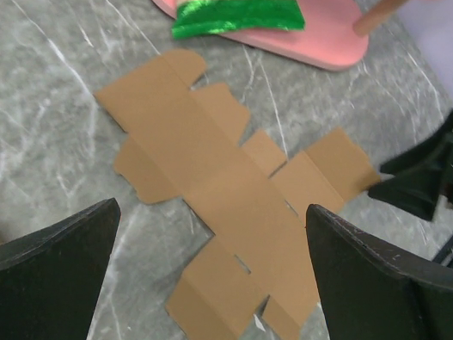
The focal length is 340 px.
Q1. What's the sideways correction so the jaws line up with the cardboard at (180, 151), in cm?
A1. left: 5.2 centimeters

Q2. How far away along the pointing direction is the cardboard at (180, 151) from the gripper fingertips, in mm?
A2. approx. 206 millimeters

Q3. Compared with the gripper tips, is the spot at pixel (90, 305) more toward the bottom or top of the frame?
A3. bottom

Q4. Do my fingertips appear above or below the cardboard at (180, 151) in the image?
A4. below

